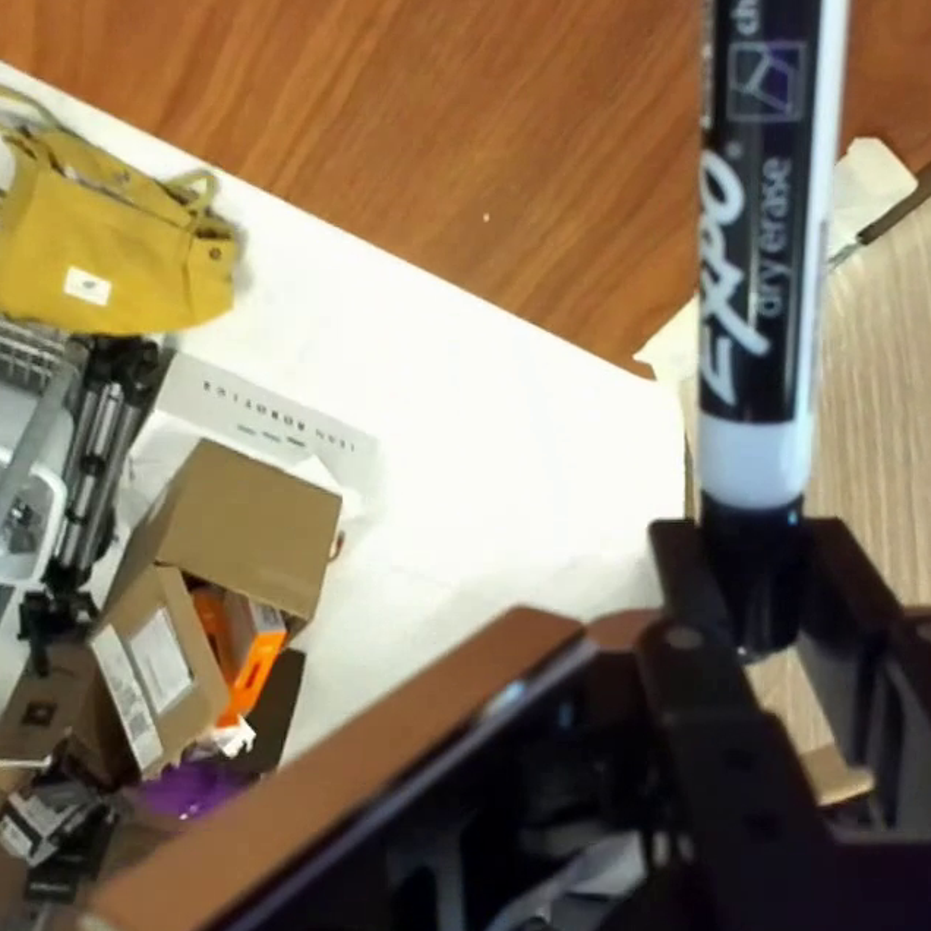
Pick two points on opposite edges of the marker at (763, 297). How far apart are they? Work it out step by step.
Real span ~ 1.5 cm
Edges: (699, 295), (821, 299)
Span in pixels = sqrt((821 - 699)**2 + (299 - 295)**2) = 122 px
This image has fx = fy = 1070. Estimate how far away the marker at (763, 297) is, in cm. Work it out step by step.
Distance = focal length * real span / span in pixels = 1070 * 1.5 / 122 = 13.2 cm
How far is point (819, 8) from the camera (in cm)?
12.1
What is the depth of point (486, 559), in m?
1.813
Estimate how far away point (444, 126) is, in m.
0.309
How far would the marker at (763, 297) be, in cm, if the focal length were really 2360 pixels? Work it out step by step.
Distance = focal length * real span / span in pixels = 2360 * 1.5 / 122 = 29.0 cm
